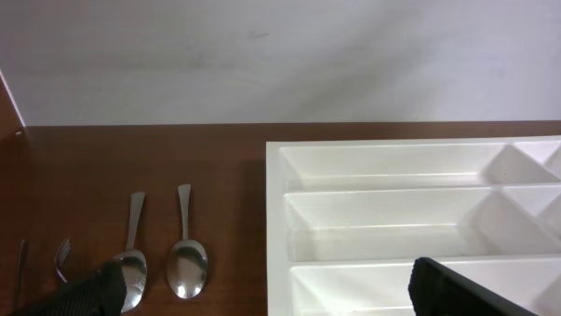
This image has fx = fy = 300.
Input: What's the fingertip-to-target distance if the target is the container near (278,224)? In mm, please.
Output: 198 mm
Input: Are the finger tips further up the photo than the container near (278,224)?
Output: no
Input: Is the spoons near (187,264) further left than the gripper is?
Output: yes
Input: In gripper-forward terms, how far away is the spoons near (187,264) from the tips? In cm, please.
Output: 15.5 cm
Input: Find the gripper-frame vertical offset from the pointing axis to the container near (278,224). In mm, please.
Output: down: 104 mm
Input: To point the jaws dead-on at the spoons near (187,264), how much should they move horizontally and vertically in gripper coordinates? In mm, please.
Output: left: 81 mm, down: 143 mm
